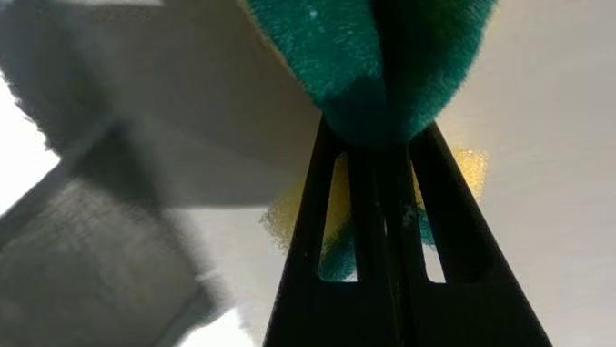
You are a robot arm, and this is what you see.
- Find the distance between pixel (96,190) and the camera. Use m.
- 0.450 metres
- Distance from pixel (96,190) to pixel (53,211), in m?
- 0.034 metres
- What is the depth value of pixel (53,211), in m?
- 0.445 metres
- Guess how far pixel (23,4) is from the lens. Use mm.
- 406 millimetres
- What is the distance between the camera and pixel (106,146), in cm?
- 45.6 centimetres
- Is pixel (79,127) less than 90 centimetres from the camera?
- yes
